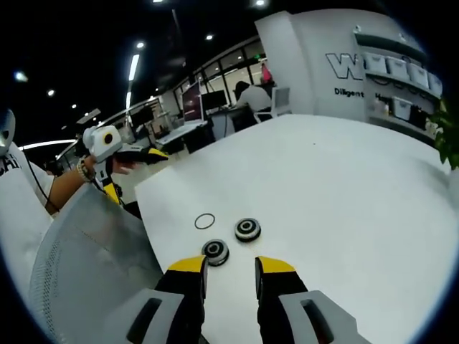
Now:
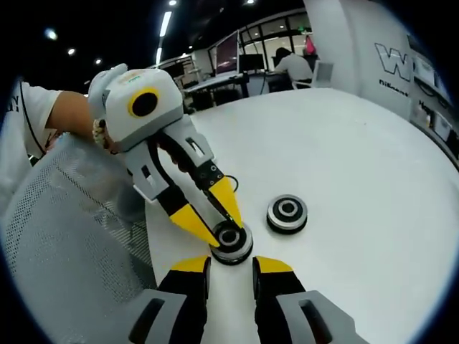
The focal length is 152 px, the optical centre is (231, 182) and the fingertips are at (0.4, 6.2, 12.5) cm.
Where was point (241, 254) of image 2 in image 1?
[221, 258]
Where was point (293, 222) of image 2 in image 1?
[251, 233]
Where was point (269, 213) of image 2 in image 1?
[235, 231]
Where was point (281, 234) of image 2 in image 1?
[245, 242]
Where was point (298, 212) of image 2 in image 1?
[253, 227]
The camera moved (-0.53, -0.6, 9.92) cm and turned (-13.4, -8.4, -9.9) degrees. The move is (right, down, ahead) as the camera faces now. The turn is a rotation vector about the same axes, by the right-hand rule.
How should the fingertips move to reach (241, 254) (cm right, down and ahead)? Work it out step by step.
In image 1: (221, 258)
Lens distortion: too large to triangulate
Estimated depth ≈ 12.3 cm
Right of the camera ≈ 0.9 cm
Down from the camera ≈ 6.4 cm
Offset = (right, down, depth) − fingertips = (0.9, 6.4, 12.3) − (0.4, 6.2, 12.5) = (0.5, 0.2, -0.2) cm
If I closed now, would that point be between the fingertips? yes
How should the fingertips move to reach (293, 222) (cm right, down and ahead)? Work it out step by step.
In image 1: (251, 233)
Lens distortion: too large to triangulate
Estimated depth ≈ 13.2 cm
Right of the camera ≈ 5.9 cm
Down from the camera ≈ 3.8 cm
Offset = (right, down, depth) − fingertips = (5.9, 3.8, 13.2) − (0.4, 6.2, 12.5) = (5.5, -2.4, 0.7) cm
If I closed now, would that point be between the fingertips? no
